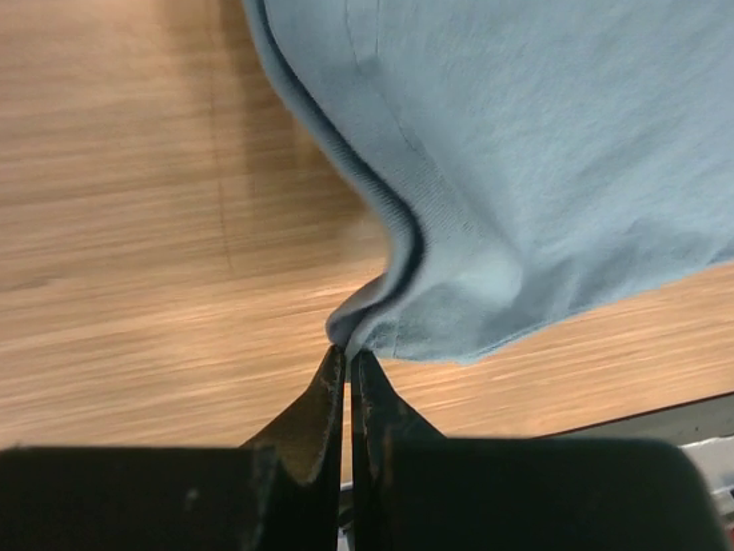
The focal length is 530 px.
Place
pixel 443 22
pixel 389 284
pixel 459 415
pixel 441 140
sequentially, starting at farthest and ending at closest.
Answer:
pixel 459 415, pixel 389 284, pixel 441 140, pixel 443 22

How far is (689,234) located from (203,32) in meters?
0.18

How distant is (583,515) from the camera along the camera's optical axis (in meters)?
0.03

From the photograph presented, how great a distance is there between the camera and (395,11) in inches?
4.14

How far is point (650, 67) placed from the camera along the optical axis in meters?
0.13

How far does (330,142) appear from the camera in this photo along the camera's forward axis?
0.400ft

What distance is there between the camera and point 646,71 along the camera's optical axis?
13.0 centimetres

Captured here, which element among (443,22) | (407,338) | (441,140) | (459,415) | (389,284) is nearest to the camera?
(443,22)

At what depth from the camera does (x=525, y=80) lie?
12.5 cm

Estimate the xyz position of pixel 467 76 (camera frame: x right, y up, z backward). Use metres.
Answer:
(0.023, 0.045, -0.121)

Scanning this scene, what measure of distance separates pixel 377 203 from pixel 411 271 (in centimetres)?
2.8

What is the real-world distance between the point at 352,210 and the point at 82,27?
7.4 cm

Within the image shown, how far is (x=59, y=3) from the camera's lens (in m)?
0.09

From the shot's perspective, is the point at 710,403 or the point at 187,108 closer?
the point at 187,108

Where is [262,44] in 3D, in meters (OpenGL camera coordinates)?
(-0.020, 0.044, -0.101)

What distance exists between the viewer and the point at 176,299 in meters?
0.16

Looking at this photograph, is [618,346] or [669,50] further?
[618,346]

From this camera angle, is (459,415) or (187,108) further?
(459,415)

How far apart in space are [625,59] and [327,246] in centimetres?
8.9

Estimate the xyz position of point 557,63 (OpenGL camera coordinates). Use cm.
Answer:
(4.4, 4.9, -12.2)

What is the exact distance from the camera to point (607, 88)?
13.1 cm

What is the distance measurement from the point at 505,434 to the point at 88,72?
12.44 inches

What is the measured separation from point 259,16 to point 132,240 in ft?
0.22
